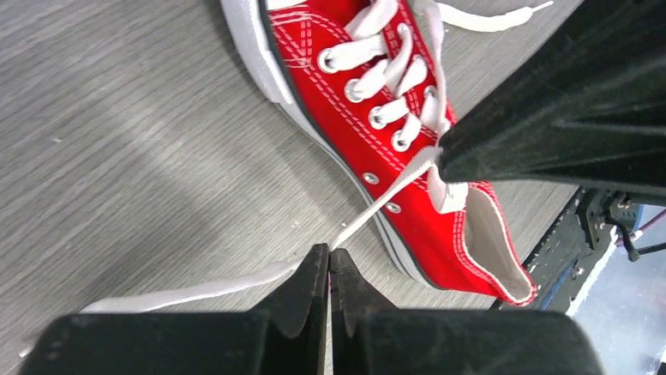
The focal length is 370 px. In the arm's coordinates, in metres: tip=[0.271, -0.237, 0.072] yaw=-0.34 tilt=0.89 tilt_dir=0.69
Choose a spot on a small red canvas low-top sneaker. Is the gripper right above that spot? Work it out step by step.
Small red canvas low-top sneaker: at (342, 63)
Where the gripper would land: (266, 227)
Error right in the image ≈ 0.013 m
Error up in the image ≈ 0.076 m
Image right, in the arm's axes = (cos(yaw), sin(yaw)) = (cos(-0.34), sin(-0.34)) = (0.943, -0.333)
Image up, in the arm's axes = (-sin(yaw), cos(yaw)) = (0.333, 0.943)
Move = error right × image right + error up × image up = 0.013 × (0.943, -0.333) + 0.076 × (0.333, 0.943) = (0.038, 0.067) m
Goal = tip + move = (0.271, -0.237) + (0.038, 0.067) = (0.309, -0.170) m
Distance to move = √(0.038² + 0.067²) = 0.077 m
Lined up (within 0.02 m)? 0.077 ≥ 0.02, so no
